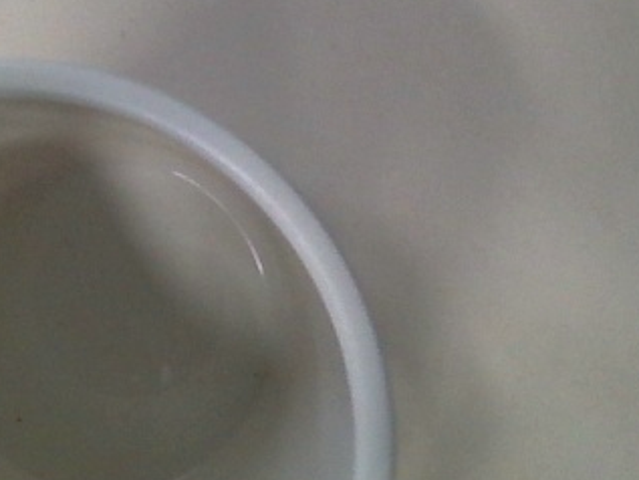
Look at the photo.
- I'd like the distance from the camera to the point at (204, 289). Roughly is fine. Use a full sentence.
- Measured from the camera, the point at (204, 289) is 19 cm away.
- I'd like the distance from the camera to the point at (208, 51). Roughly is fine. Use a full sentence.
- Measured from the camera, the point at (208, 51) is 18 cm away.
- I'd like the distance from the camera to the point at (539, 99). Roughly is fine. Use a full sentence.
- Measured from the camera, the point at (539, 99) is 19 cm away.
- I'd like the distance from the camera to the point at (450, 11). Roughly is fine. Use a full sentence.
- Measured from the camera, the point at (450, 11) is 19 cm away.
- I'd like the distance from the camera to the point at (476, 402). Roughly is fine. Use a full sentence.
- Measured from the camera, the point at (476, 402) is 20 cm away.
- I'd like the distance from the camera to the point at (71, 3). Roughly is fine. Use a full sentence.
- Measured from the camera, the point at (71, 3) is 18 cm away.
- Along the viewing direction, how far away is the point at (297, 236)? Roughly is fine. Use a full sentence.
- From the viewpoint of this photo, the point at (297, 236) is 10 cm away.
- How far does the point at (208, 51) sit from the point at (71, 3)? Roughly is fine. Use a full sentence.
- The vector from the point at (71, 3) to the point at (208, 51) has a length of 3 cm.
